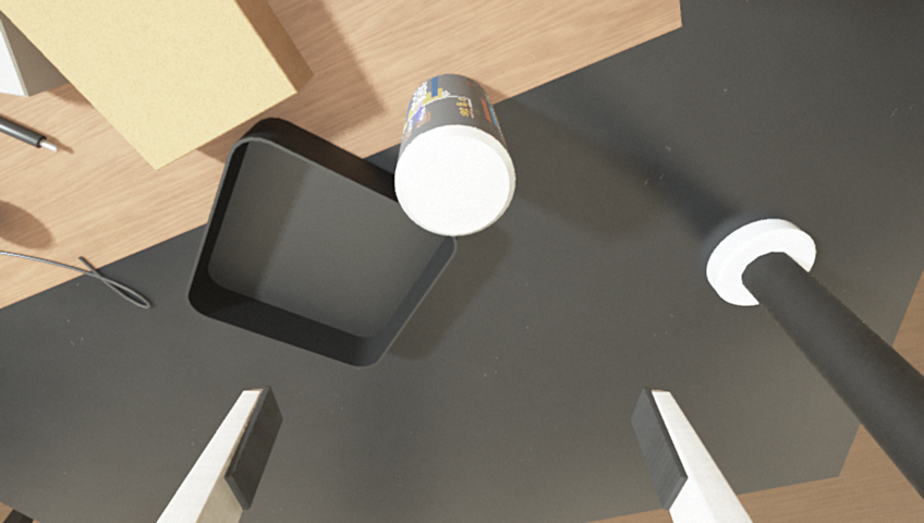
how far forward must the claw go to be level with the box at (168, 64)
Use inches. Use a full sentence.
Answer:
The forward offset of the box at (168, 64) from the gripper's fingertips along the gripper's pointing direction is 8.3 in.
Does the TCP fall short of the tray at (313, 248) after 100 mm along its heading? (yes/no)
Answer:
Yes
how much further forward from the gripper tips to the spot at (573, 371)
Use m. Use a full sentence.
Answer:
In the gripper's forward direction, the gap from the tips to the spot at (573, 371) measures 0.272 m.
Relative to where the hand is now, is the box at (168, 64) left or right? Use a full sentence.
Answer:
To grasp the box at (168, 64), the jaws have to slide left.
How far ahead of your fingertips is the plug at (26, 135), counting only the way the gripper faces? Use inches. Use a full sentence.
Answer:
In the pointing direction, the distance still to close between the jaws and the plug at (26, 135) is 9.6 in.
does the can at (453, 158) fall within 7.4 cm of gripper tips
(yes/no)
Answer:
No
